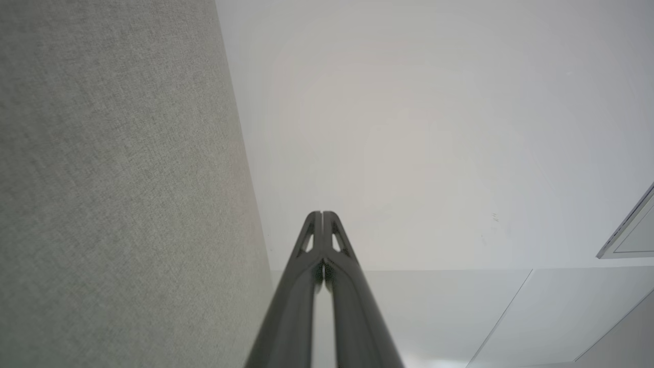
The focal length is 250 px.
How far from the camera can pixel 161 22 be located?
0.620ft

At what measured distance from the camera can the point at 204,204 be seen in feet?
0.823

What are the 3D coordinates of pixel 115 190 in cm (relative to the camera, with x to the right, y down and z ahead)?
(-13.2, 0.8, 15.3)

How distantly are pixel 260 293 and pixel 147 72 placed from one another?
1.171 feet

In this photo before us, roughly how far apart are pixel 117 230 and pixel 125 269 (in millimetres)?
27

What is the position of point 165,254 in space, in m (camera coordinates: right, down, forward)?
(-0.126, 0.061, 0.193)

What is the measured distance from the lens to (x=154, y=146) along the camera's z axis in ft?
0.603

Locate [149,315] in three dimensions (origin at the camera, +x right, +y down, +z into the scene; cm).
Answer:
(-12.7, 10.0, 17.4)

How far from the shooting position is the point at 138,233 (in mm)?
167

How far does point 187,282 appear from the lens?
0.217 m

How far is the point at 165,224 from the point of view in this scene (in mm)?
194

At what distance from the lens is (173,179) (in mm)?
204

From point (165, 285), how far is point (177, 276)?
0.013m

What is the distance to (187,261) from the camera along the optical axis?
219mm

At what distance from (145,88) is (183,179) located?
77 millimetres

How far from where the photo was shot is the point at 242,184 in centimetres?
34.9
